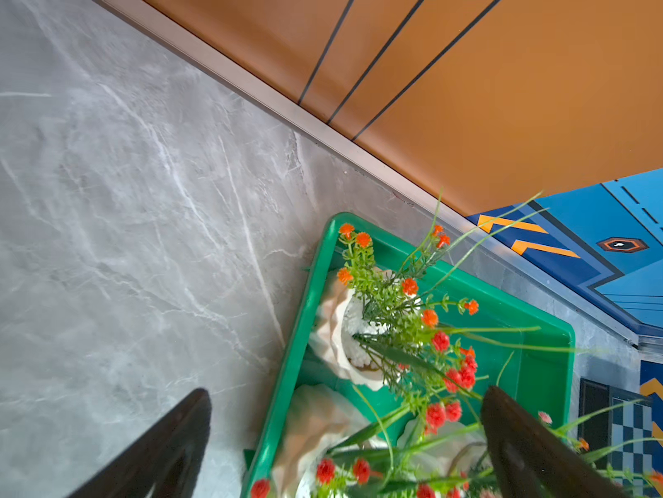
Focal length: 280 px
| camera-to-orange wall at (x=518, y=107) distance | 0.218m. |
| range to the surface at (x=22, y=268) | 0.206m. |
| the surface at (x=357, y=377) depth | 0.206m. |
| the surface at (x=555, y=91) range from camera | 0.195m. |
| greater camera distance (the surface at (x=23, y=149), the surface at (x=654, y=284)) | The surface at (x=654, y=284). |
